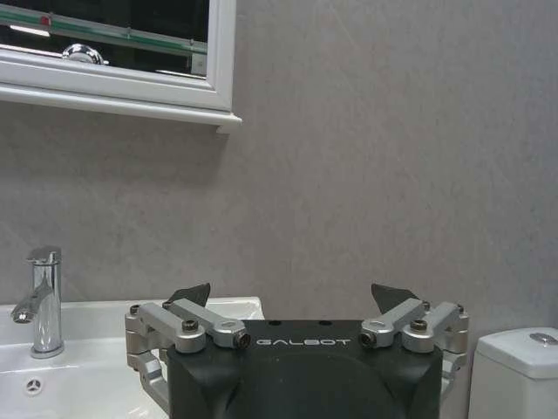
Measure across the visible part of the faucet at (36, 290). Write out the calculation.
Actual span ≈ 19.5 cm
Endpoints: (35, 249), (38, 358)
Span in pixels = √((38 - 35)² + (358 - 249)²) = 109 px
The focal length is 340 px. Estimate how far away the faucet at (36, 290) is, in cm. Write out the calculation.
Distance = focal length · actual span / span in pixels = 340 · 19.5 / 109 = 60.8 cm
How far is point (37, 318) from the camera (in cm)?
59.1
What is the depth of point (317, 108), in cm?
81.5
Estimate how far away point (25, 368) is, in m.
0.565
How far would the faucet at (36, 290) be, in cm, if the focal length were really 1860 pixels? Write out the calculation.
Distance = focal length · actual span / span in pixels = 1860 · 19.5 / 109 = 332.8 cm
